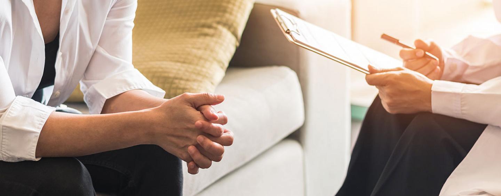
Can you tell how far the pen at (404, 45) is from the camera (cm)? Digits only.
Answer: 168.7
